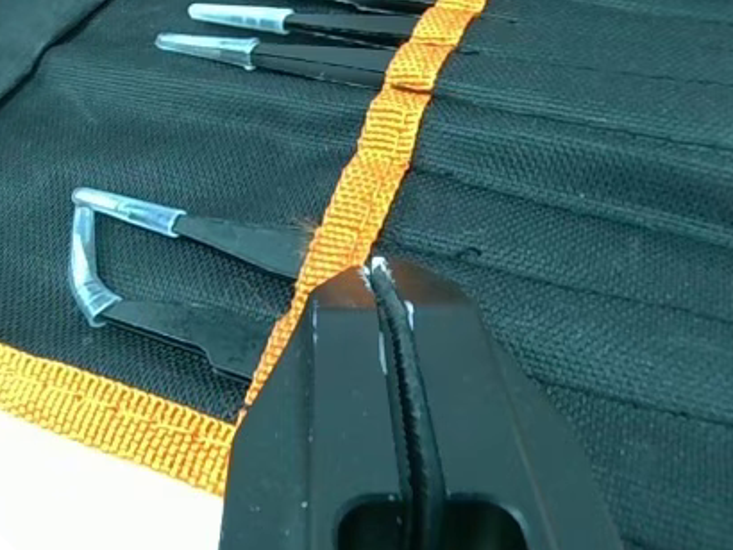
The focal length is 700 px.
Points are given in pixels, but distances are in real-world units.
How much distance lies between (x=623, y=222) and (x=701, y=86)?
0.03m

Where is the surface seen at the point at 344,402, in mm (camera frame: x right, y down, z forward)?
(-2, 12, 66)

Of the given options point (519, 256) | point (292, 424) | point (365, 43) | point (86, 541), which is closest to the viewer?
point (292, 424)

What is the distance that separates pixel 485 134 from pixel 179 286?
0.192ft

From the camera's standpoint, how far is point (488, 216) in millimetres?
119

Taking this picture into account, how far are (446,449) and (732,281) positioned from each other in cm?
6.8

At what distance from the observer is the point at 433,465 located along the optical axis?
2.44 inches

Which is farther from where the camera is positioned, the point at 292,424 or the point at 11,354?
the point at 11,354

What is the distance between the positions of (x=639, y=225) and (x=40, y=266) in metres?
0.10

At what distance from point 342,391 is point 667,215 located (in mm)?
73

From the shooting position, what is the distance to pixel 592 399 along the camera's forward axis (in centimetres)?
9.8

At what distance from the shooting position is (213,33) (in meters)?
0.16

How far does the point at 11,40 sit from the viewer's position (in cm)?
15.6

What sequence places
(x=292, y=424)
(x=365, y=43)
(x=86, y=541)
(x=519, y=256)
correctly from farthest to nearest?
(x=365, y=43) > (x=519, y=256) > (x=86, y=541) > (x=292, y=424)

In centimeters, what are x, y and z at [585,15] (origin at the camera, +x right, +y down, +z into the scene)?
(4.5, -5.4, 15.1)

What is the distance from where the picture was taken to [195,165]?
0.13 m

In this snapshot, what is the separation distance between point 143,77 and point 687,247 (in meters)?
0.11

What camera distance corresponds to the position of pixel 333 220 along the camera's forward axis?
4.67 inches

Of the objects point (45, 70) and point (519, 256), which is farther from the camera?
point (45, 70)

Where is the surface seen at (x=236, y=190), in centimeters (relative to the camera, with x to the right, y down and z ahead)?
(-2.4, -1.5, 12.9)

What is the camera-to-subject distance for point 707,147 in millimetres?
118

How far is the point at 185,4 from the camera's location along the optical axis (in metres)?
0.17
